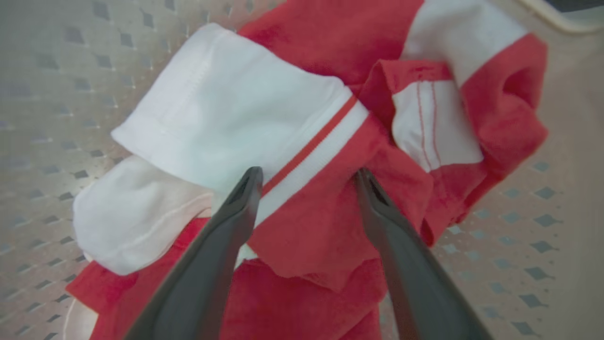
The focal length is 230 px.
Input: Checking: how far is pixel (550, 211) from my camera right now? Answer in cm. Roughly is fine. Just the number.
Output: 11
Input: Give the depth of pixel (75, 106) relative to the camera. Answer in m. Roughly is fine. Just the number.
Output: 0.08
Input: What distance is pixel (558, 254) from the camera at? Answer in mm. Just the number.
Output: 103
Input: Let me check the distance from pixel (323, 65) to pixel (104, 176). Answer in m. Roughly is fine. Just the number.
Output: 0.11
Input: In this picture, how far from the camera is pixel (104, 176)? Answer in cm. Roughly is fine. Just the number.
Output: 10
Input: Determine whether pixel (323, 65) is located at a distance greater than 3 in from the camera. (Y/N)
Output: Y.
